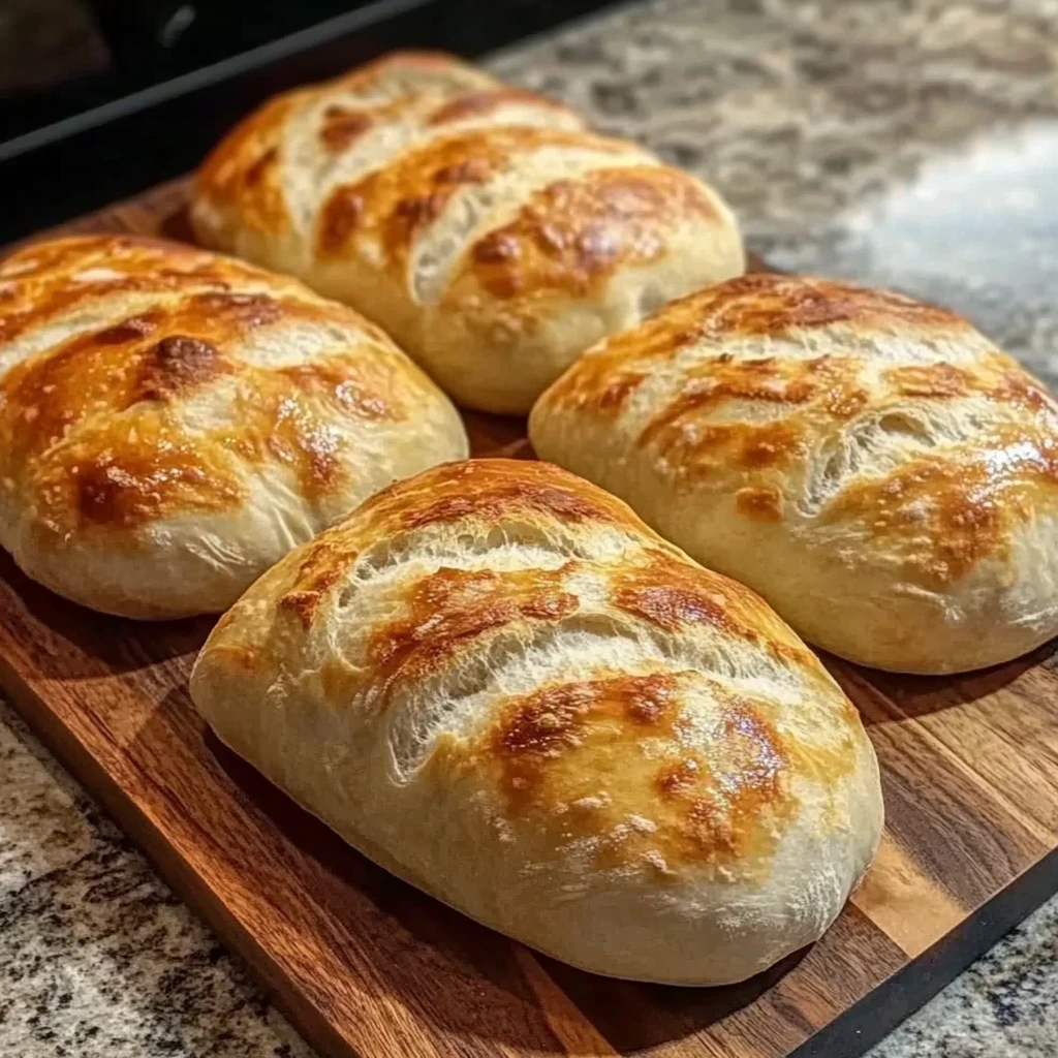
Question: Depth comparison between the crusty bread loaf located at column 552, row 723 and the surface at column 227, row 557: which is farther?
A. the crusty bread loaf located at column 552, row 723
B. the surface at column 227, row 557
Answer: B

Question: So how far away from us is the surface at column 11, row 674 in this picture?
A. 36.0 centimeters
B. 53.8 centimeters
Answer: B

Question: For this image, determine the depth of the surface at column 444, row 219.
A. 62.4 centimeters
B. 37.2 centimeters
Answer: A

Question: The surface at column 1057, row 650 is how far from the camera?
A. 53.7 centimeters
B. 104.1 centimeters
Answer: A

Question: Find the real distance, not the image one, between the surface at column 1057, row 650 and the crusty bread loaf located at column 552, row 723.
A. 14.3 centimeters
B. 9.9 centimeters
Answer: A

